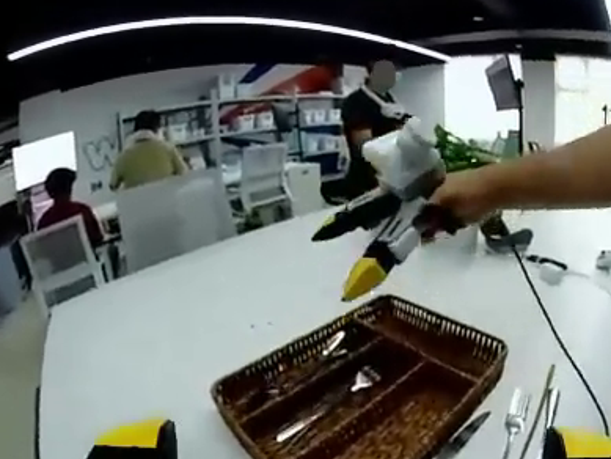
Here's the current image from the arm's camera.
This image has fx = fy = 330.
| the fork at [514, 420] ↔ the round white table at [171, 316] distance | 27.2 inches |
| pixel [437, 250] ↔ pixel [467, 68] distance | 230.6 inches |
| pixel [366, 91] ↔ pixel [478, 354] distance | 58.9 inches |
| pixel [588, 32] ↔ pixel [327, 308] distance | 197.8 inches |
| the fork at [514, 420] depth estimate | 12.1 inches |
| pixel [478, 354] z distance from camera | 16.8 inches |
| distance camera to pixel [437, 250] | 34.0 inches |
